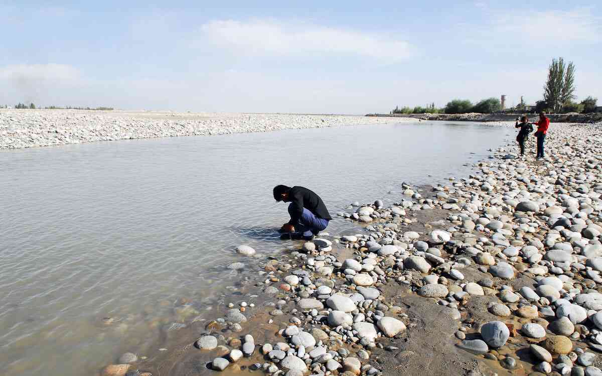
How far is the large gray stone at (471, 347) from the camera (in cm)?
415.2
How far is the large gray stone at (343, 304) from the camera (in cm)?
498.0
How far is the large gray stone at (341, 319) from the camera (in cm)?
463.3
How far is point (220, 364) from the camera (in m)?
3.89
